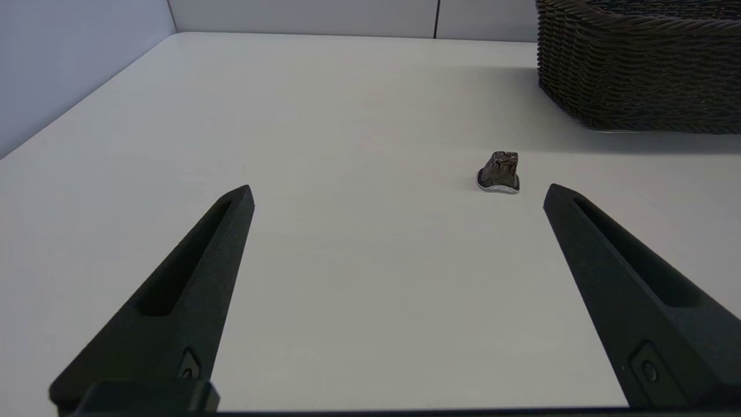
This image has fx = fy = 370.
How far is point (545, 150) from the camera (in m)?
0.34
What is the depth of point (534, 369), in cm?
18.6
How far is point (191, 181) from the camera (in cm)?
29.7
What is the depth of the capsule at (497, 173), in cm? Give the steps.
Real size ≈ 3.2 cm
Endpoints: (497, 151), (497, 191)
Size in pixels = 191 - 151 = 40 px
Depth = focal length · real size / size in pixels = 370 · 3.2 / 40 = 29.6 cm
